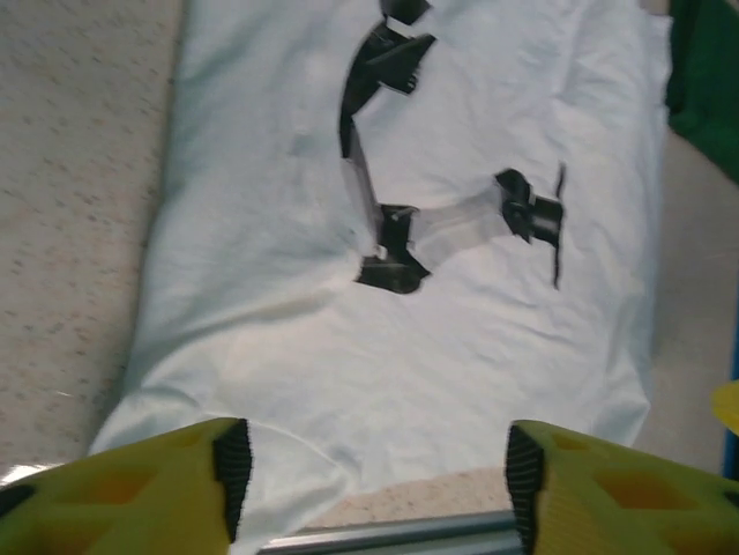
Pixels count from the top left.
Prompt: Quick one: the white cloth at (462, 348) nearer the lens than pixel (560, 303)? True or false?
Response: true

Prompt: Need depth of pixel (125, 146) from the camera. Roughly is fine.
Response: around 223 mm

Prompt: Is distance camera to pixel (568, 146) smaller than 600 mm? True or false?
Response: true

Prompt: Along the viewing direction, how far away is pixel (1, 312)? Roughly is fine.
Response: around 198 mm

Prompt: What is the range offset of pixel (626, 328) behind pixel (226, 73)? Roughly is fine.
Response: around 239 mm

